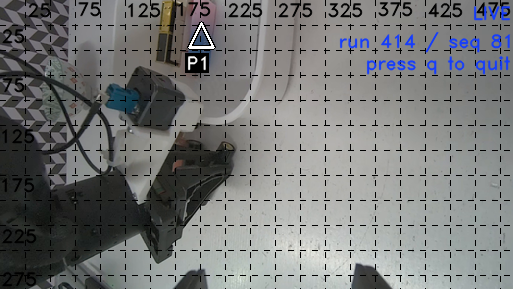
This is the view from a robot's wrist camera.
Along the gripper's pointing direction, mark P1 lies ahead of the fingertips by 25 cm.
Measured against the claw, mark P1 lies left.
